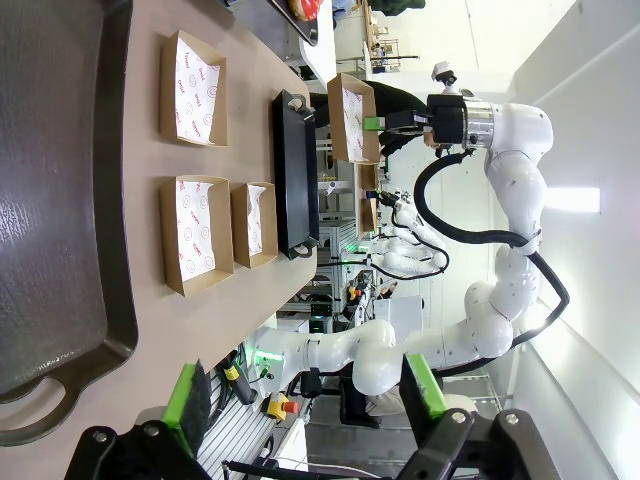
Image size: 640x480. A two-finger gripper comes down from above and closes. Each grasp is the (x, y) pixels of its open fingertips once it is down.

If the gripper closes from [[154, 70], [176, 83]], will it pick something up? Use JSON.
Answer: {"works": true}

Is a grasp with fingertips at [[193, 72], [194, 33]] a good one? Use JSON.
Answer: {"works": true}

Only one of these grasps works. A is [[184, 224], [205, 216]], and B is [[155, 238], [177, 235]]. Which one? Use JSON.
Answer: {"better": "B", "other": "misses"}

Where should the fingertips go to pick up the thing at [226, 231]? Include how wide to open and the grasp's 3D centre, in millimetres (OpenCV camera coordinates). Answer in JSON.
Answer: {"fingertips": [[201, 193], [204, 167]], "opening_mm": 40, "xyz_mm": [-159, -95, 496]}

